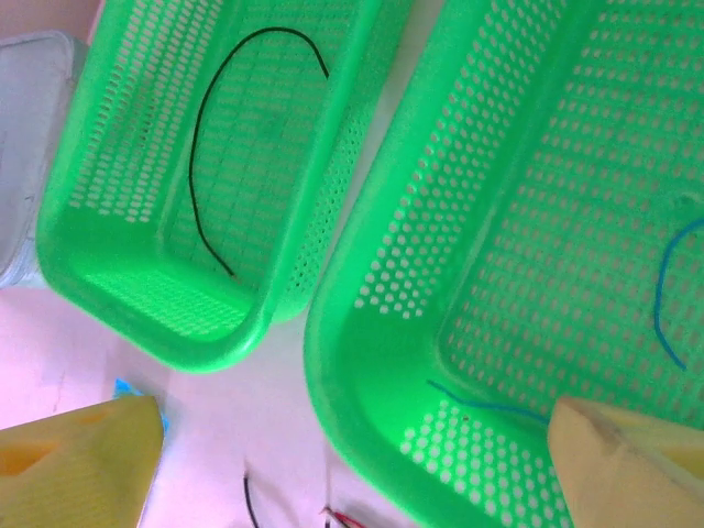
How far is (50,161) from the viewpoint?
1.308 feet

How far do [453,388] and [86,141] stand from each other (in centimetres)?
35.4

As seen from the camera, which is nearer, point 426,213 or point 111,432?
point 111,432

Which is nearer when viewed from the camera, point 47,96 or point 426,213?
point 426,213

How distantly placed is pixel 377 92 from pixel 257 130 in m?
0.129

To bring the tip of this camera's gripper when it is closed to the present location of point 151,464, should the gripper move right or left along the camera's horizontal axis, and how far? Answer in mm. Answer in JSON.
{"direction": "left", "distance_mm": 44}

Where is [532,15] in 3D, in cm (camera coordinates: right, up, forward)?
(10.4, 14.0, 24.2)

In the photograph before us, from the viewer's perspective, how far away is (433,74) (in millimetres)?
210

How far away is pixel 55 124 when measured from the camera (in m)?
0.400

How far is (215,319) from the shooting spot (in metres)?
0.317

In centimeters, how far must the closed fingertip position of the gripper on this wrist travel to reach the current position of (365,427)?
12.2

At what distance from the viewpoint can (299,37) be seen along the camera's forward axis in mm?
377

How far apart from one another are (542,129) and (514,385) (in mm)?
160

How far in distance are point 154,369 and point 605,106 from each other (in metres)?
0.419

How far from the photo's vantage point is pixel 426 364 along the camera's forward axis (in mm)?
275

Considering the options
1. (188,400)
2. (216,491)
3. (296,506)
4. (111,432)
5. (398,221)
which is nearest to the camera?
(111,432)

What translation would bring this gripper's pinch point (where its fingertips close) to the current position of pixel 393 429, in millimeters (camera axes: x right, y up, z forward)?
(20, -49, 120)

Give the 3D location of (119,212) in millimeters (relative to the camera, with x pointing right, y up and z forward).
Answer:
(-214, 47, 398)

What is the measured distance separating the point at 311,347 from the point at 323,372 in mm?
14

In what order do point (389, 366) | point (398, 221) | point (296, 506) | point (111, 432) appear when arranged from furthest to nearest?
point (296, 506) → point (389, 366) → point (398, 221) → point (111, 432)

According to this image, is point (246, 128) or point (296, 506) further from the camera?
point (246, 128)

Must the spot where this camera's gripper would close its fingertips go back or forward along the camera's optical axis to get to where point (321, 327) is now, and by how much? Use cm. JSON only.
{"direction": "forward", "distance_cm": 12.6}

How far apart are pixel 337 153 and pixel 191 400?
0.254 meters

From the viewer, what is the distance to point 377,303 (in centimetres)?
24.0

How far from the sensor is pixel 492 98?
24.4 centimetres

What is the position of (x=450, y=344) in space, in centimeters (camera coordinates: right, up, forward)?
(6.5, -5.2, 28.0)

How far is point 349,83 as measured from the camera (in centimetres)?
23.4
